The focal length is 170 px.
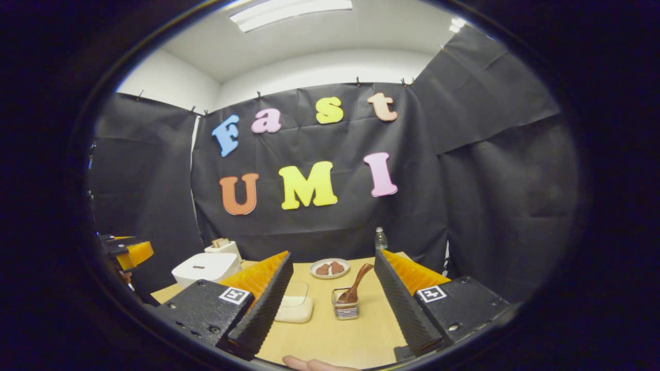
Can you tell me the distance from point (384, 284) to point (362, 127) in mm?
1101

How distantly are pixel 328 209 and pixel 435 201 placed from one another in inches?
27.98

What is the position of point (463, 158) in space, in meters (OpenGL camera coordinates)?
(0.778, 0.203, -0.728)

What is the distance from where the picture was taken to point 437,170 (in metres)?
0.947

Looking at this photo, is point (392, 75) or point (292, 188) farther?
point (392, 75)

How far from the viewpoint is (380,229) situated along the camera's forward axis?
0.713 metres

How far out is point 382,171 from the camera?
98.3 cm

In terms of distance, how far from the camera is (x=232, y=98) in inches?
55.71

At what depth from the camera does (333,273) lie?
26.73 inches

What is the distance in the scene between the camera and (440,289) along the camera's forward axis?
2.41 inches

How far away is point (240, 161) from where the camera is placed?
1022 millimetres

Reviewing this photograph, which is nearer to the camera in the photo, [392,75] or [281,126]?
[281,126]

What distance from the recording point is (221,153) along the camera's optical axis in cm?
101.1

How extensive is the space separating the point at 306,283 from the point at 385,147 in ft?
3.275

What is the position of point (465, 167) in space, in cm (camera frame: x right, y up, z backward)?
(78.2, 14.6, -71.7)

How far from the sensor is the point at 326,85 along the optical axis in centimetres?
110.4

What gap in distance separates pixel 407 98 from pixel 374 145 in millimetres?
610

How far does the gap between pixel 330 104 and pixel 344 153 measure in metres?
0.465

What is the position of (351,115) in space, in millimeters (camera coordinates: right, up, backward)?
(145, 601, -1075)

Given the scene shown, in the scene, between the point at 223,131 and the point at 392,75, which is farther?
the point at 392,75

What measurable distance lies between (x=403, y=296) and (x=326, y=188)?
955 mm

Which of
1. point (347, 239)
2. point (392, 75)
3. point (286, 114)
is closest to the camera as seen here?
point (347, 239)

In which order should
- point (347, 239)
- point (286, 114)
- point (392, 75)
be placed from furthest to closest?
point (392, 75) > point (286, 114) > point (347, 239)
